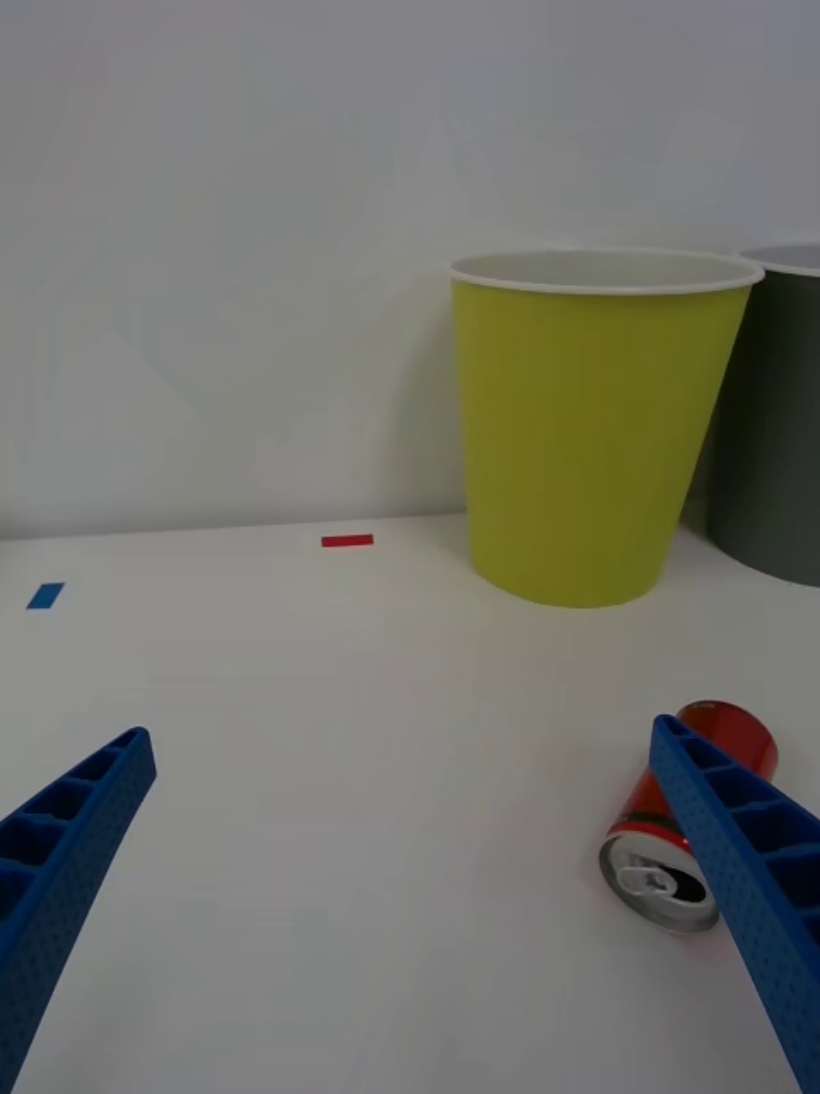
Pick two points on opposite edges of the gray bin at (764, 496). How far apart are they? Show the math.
Physical size ≈ 26.0 cm
Opposite edges: (763, 248), (763, 570)
Size in pixels = 570 - 248 = 322 px
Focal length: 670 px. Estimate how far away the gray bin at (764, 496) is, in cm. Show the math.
Depth = focal length · physical size / size in pixels = 670 · 26.0 / 322 = 54.1 cm
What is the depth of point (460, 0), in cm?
45.5
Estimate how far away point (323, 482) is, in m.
0.618
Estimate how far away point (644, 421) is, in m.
0.415
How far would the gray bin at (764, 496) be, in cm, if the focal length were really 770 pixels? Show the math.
Depth = focal length · physical size / size in pixels = 770 · 26.0 / 322 = 62.2 cm
